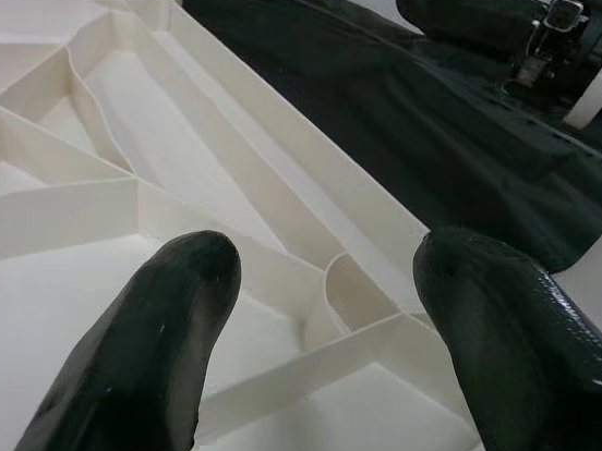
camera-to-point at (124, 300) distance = 2.8 in
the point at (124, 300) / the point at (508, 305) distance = 2.4 in
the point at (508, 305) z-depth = 2.7 in
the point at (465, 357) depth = 3.2 in
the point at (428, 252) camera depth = 3.6 in
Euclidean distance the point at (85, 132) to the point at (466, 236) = 8.3 in
